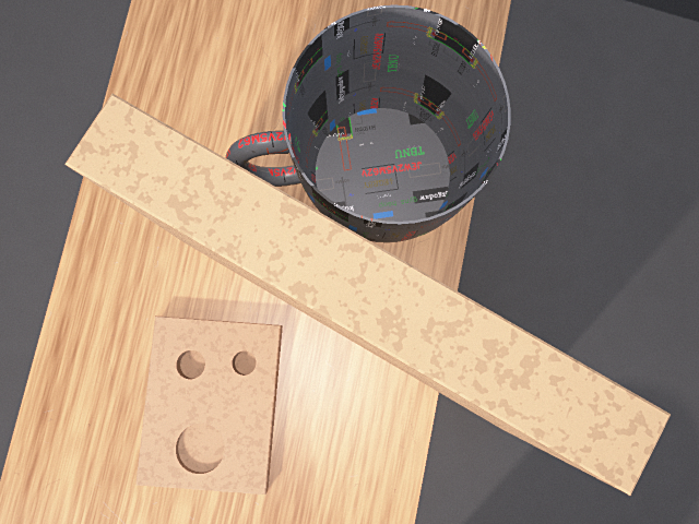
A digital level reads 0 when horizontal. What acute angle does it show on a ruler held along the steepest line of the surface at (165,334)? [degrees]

0 degrees

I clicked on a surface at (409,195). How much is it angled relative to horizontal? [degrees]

0 degrees

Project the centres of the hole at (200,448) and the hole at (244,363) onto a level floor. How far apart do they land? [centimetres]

4.7 centimetres

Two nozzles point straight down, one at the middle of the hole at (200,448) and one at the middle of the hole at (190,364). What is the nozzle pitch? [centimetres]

4.2 centimetres

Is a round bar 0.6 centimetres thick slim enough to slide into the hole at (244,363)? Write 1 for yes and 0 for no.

1

